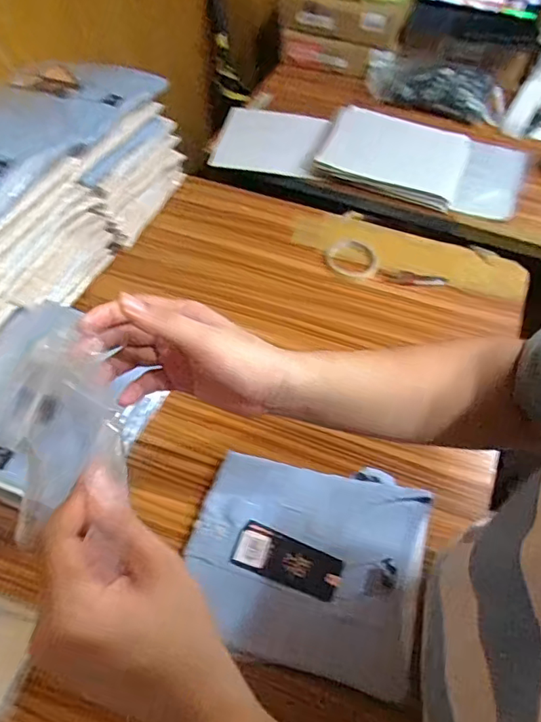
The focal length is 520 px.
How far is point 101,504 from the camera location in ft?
0.979

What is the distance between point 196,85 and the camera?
4.668 feet

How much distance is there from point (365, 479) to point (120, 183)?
0.591m

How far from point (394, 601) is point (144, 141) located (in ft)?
2.532

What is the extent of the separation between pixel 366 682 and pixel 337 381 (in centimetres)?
32.3

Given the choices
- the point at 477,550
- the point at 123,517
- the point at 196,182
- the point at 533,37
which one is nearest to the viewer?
the point at 123,517

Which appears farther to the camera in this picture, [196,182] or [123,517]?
[196,182]

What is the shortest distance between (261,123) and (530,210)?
59.0cm

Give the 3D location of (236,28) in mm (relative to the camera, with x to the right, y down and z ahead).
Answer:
(-81, -808, 1274)

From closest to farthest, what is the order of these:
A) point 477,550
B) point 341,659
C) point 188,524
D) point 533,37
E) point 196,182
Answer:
point 477,550, point 341,659, point 188,524, point 196,182, point 533,37

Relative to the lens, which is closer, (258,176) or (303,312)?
(303,312)

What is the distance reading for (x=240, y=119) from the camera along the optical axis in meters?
1.147

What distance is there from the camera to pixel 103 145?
78.1 centimetres

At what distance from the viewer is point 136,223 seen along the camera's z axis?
90.1 cm

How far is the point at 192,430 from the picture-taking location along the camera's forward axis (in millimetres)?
699

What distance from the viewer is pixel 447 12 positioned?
115.8cm

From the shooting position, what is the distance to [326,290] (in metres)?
0.847

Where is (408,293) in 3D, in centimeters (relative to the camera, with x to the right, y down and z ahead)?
(22.3, -10.9, 83.3)

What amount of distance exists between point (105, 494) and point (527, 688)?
0.274m

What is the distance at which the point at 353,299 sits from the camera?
2.731 feet

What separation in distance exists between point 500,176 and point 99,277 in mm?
844

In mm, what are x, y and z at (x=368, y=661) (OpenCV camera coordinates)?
(99, 301, 521)

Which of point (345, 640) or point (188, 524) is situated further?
point (188, 524)
